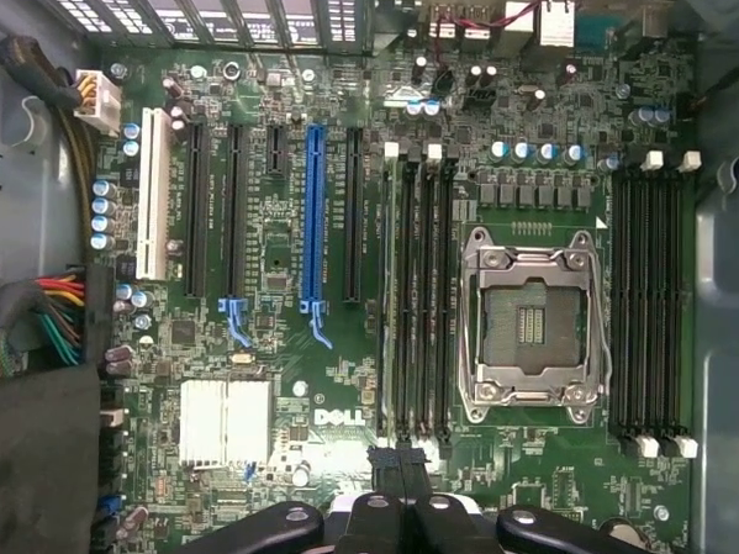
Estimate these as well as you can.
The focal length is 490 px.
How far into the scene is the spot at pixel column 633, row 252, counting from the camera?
~10.3 inches.
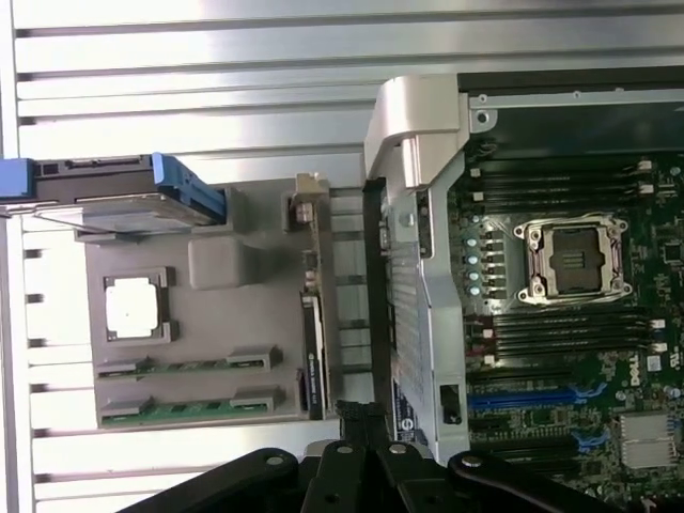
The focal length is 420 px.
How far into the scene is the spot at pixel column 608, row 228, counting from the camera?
~14.3 inches.
